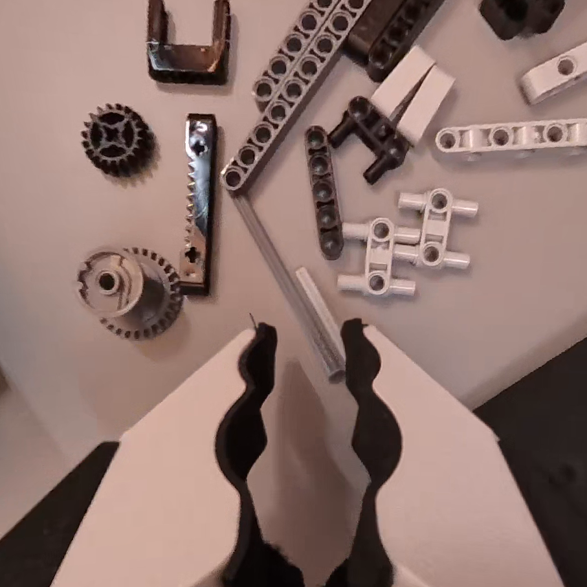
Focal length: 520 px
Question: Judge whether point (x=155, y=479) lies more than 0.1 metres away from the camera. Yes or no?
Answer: No.

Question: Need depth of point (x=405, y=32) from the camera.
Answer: Around 0.173 metres.

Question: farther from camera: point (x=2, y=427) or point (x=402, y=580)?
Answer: Point (x=2, y=427).

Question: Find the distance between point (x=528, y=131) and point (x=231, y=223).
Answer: Around 0.095 metres.

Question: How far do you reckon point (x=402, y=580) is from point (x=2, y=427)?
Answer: Around 0.154 metres.

